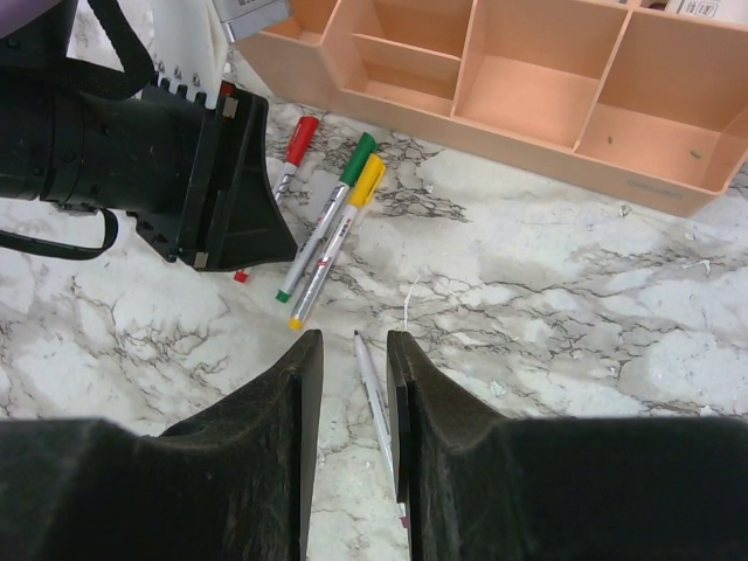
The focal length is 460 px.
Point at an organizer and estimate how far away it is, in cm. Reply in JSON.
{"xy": [620, 99], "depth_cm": 30.2}
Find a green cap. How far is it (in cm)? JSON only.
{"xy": [367, 145], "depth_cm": 34.0}
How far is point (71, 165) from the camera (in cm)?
19.3
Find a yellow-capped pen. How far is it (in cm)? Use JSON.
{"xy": [372, 174], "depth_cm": 33.7}
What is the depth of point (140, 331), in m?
0.373
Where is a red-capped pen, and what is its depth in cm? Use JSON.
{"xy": [307, 125], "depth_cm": 35.5}
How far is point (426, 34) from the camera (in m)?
0.318
